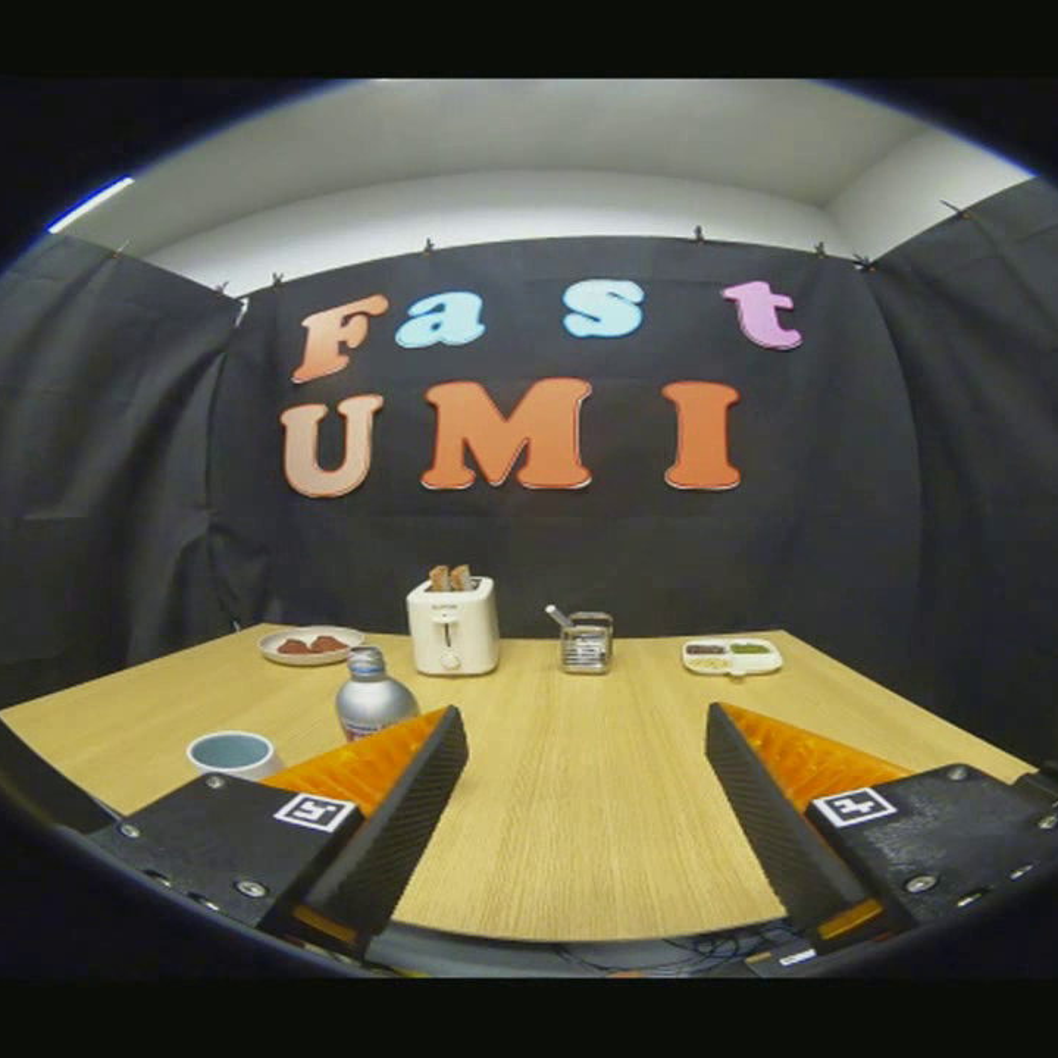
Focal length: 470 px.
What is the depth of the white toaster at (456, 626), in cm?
81.0
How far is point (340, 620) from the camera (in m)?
1.036
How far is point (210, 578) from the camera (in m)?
1.003
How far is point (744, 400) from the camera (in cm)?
92.1
